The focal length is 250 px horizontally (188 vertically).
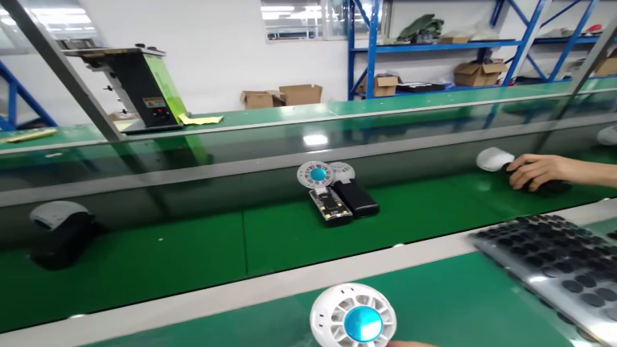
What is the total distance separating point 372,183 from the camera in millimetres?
500

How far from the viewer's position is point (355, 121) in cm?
350.2

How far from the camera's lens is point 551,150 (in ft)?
4.332

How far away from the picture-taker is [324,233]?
1.228 feet

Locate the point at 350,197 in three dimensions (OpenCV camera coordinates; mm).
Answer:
(70, 54, 409)

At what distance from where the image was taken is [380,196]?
0.450 meters

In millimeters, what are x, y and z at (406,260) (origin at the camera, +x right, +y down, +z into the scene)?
(126, 148, 301)

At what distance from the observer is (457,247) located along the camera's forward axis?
314 mm

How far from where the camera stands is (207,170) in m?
1.015

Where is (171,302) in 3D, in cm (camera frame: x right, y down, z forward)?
(-15.6, 19.6, 27.7)

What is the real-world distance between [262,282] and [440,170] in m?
0.466

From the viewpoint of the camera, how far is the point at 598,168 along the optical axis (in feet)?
1.209

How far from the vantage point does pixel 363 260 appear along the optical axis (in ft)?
1.027
